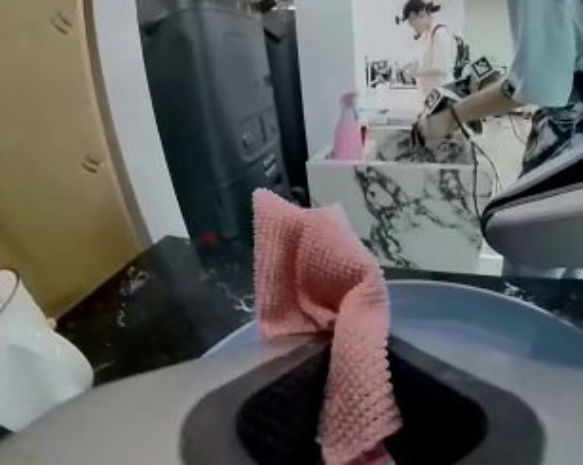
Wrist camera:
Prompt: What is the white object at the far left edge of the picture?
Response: It looks like a white mug or pitcher, partly cut off by the edge.

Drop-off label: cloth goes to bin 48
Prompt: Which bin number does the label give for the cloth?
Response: The label says the cloth goes to bin 48.

Prompt: Note to self: check how much farther point column 116, row 369 is from the camera than the plate at column 549, row 327. (Unit: inches) Reply in plain English.
Response: Point column 116, row 369 sits 2.8 inches further back.

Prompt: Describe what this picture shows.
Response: A gripper holds up a textured piece of fabric above a dark counter with a rounded blue item on it, while people work at a marble-patterned station in the background.

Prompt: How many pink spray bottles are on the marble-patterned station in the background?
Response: One.

